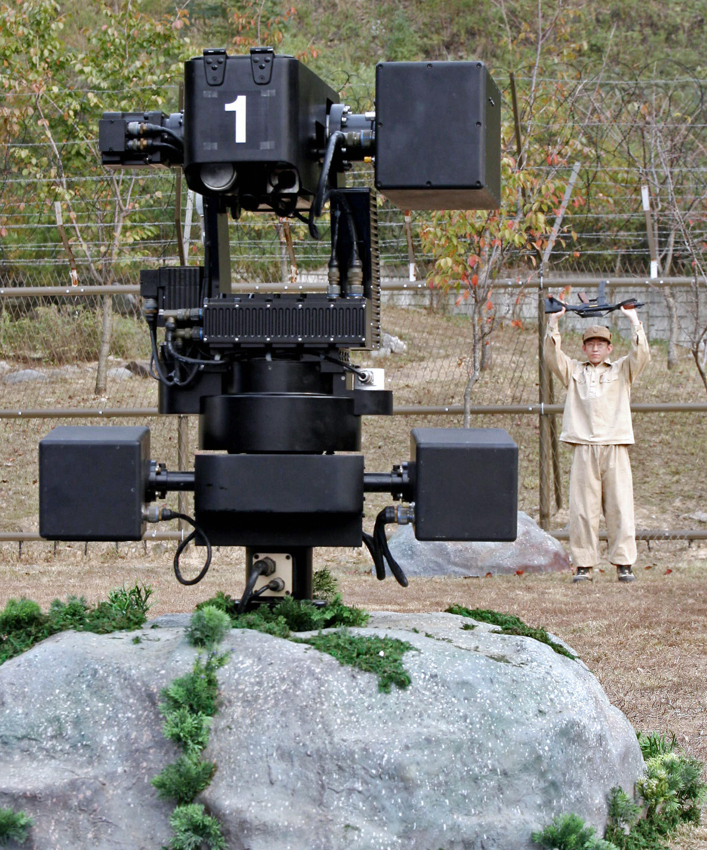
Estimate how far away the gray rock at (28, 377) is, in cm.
1909.4
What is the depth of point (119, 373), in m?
19.859
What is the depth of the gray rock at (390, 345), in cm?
1952.3
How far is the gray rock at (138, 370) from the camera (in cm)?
2043.7
